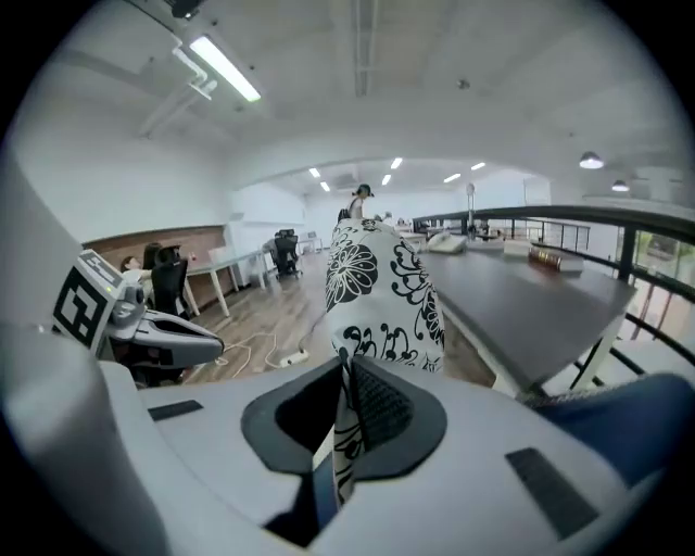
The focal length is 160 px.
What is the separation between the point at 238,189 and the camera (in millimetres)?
2831

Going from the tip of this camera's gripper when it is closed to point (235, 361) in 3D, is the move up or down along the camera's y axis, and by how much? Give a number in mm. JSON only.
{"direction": "down", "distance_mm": 711}

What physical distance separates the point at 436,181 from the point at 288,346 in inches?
261.18

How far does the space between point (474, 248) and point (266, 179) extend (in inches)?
139.37

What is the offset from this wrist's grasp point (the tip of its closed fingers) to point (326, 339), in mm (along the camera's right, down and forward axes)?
(-203, 537, 1358)

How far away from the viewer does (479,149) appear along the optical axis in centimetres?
226.0

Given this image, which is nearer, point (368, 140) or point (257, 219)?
point (368, 140)

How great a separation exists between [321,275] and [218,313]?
7.133ft

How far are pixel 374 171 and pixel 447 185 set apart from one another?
9.412 feet

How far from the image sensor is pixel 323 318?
183.7 centimetres

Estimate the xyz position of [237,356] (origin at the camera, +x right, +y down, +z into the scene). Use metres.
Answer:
(-1.040, 0.751, 1.265)

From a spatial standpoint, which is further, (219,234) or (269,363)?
(219,234)

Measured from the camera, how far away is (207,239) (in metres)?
2.54

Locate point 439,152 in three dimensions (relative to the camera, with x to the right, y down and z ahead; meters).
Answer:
(1.703, -2.333, 2.416)

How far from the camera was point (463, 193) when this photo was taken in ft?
16.89

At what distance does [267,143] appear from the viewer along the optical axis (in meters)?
2.45

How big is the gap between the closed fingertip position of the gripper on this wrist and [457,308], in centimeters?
31.0

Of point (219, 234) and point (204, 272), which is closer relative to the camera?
point (204, 272)

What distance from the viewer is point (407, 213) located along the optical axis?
578.2 cm

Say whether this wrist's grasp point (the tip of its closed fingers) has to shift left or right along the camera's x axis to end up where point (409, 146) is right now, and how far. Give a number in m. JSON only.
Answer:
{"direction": "right", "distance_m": 1.121}

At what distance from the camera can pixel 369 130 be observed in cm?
235.1

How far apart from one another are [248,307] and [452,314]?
273.7 cm

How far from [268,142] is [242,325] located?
10.672 ft

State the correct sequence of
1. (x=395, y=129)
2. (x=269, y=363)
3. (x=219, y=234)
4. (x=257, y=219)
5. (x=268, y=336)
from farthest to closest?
1. (x=257, y=219)
2. (x=219, y=234)
3. (x=395, y=129)
4. (x=268, y=336)
5. (x=269, y=363)

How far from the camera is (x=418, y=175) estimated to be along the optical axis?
505.5 cm

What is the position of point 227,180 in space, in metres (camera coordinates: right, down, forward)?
(-2.561, -2.021, 2.701)

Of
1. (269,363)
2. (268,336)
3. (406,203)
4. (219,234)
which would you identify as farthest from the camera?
(406,203)
